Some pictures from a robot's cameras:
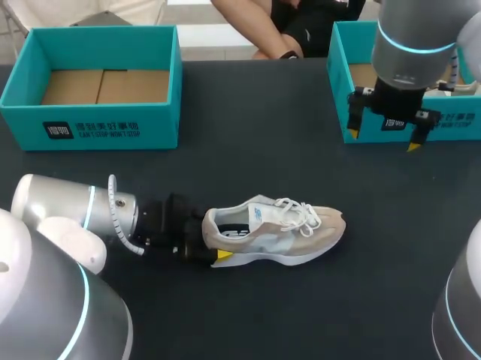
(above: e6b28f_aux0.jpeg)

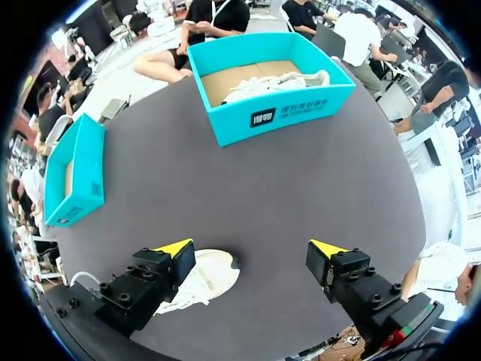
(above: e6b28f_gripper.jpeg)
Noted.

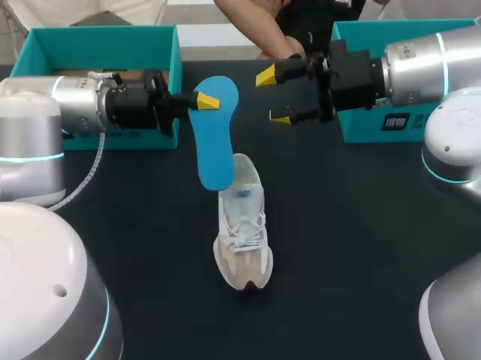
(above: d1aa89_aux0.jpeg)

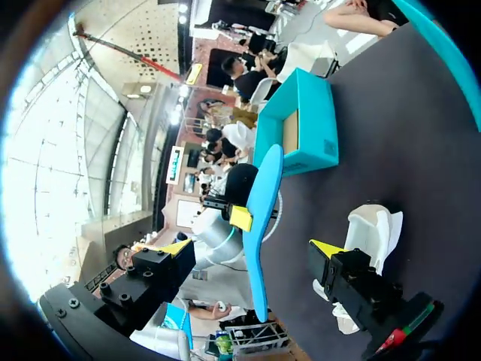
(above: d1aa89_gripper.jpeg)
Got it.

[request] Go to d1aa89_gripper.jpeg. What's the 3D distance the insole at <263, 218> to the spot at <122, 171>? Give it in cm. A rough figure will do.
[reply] 672
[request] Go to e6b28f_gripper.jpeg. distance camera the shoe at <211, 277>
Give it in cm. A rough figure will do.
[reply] 24
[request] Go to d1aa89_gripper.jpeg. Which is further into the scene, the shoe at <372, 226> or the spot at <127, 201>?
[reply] spot at <127, 201>
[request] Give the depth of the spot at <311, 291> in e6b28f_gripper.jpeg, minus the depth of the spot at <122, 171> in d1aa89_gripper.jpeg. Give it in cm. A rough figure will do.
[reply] -430
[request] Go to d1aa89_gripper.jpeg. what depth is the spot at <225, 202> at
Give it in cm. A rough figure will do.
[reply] 28
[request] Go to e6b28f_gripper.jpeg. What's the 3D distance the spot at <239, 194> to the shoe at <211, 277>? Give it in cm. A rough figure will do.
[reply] 19
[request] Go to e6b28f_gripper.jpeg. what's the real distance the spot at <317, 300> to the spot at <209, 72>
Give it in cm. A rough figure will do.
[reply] 75
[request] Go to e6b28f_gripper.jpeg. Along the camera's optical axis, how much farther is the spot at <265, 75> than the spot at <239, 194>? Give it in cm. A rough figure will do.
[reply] 8
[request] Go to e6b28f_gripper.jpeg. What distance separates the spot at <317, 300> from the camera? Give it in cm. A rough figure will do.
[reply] 30
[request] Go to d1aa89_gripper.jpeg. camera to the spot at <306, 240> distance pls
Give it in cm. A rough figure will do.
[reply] 48
